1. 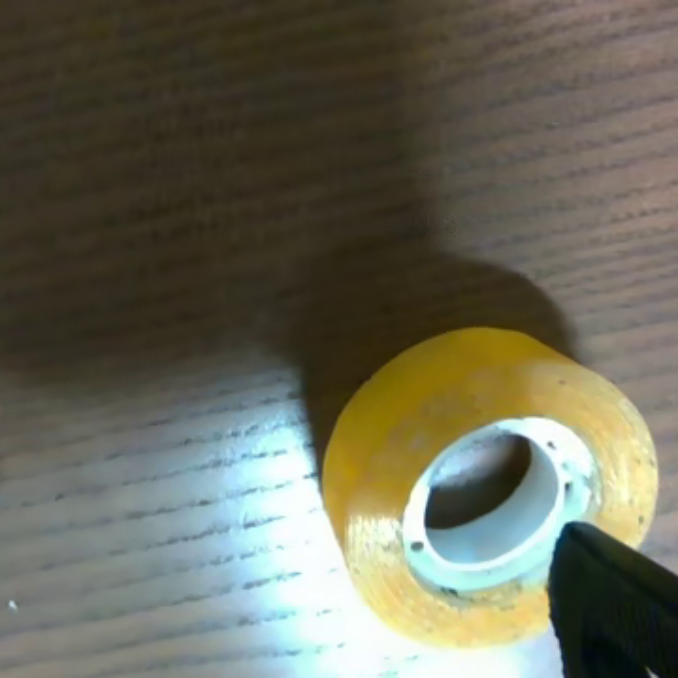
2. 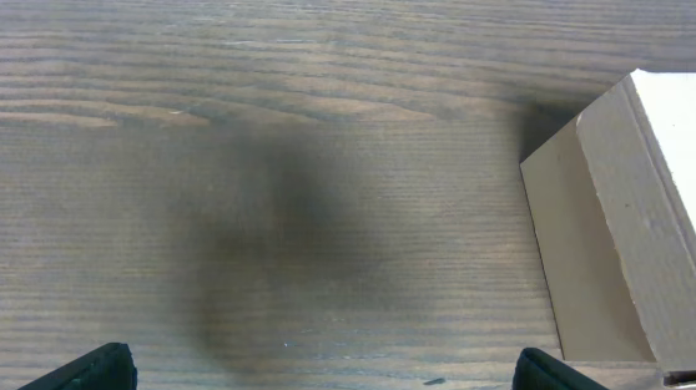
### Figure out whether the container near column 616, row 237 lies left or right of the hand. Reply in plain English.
The container near column 616, row 237? right.

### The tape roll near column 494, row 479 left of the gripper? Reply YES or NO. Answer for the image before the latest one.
NO

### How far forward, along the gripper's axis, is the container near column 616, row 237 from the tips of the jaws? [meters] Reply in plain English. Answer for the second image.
About 0.108 metres along the axis.

